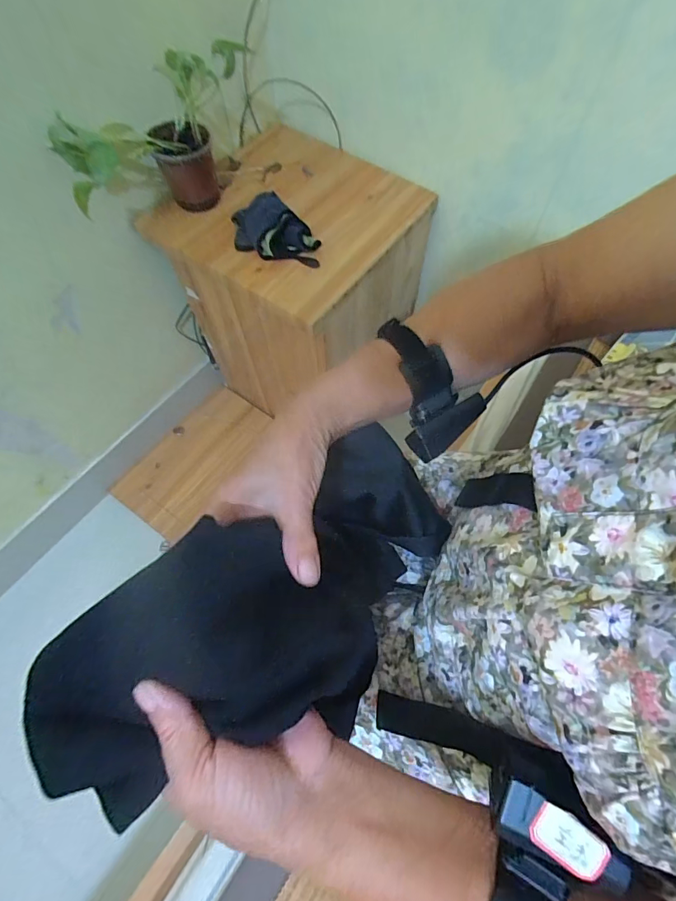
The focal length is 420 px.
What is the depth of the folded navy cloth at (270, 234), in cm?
72.2
